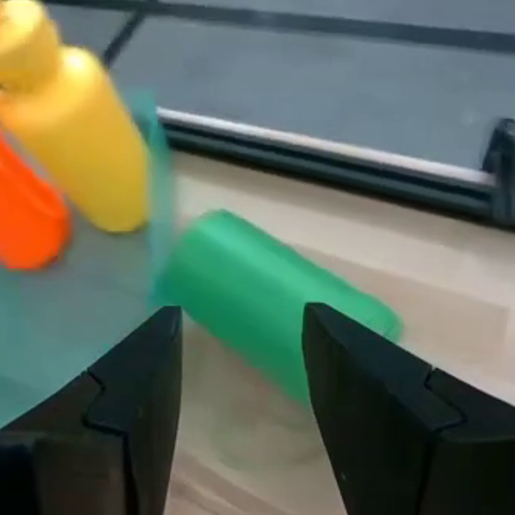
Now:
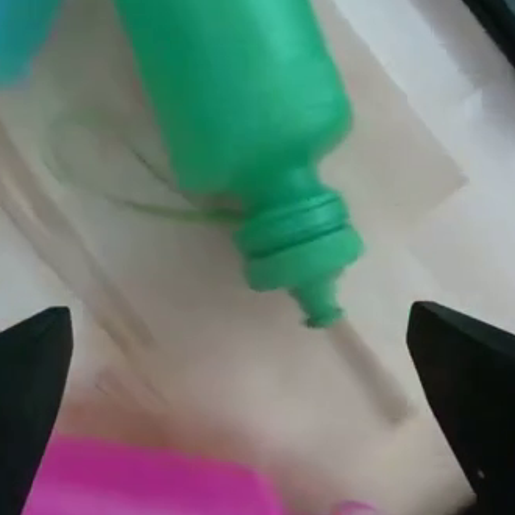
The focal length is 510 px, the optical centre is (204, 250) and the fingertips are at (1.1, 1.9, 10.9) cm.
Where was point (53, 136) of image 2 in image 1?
[216, 437]
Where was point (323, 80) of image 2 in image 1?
[343, 294]
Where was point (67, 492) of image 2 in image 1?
out of view
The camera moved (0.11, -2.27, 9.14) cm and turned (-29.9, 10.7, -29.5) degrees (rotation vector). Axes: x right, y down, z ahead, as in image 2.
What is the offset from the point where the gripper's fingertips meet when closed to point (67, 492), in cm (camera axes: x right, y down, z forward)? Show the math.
Same point in image 1: out of view, so can't triangulate
Estimated depth: about 17.4 cm
Right of the camera = (x - centre x) * depth / focal length = (67 - 204) * 17.4 / 510 = -4.7 cm
Down from the camera = (y - centre y) * depth / focal length = (492 - 250) * 17.4 / 510 = 8.3 cm
From the fingertips = (right, down, depth) - fingertips = (-4.7, 8.3, 17.4) - (1.1, 1.9, 10.9) = (-5.8, 6.4, 6.5) cm
Would the fingertips close on that exact spot? no
